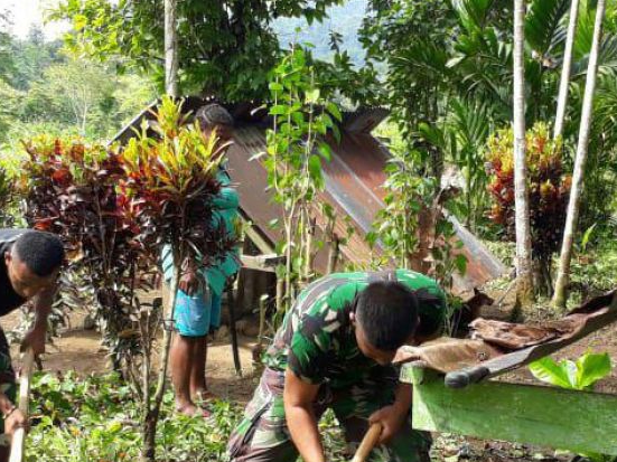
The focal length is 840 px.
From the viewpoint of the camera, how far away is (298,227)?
5721 mm

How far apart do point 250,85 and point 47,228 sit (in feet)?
13.3

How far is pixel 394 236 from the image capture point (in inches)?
222

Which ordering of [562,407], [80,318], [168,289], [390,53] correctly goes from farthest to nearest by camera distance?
[390,53], [80,318], [168,289], [562,407]

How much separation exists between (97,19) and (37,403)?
4.84 m

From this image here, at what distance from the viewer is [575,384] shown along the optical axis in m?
4.24

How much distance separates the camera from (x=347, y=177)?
7.70 meters

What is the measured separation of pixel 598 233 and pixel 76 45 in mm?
7702

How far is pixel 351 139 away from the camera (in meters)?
8.28

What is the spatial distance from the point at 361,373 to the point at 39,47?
7465 centimetres

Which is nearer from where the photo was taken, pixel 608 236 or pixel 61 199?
pixel 61 199

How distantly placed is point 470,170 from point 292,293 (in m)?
6.76

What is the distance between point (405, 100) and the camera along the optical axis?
36.0 ft

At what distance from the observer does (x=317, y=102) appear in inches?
208

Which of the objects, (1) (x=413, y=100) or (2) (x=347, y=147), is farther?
(1) (x=413, y=100)

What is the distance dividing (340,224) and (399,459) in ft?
12.8

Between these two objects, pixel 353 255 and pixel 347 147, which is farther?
pixel 347 147

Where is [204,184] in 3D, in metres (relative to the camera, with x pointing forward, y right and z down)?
(4.23, -0.51, -0.24)

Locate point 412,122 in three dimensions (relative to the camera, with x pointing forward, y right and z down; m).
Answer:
(10.70, 1.35, -1.40)

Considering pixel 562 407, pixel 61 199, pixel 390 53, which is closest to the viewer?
pixel 562 407

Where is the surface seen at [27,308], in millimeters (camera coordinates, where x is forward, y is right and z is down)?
(6674, -2178, 603)

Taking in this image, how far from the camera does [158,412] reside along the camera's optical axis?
13.9 feet

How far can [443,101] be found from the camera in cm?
1248
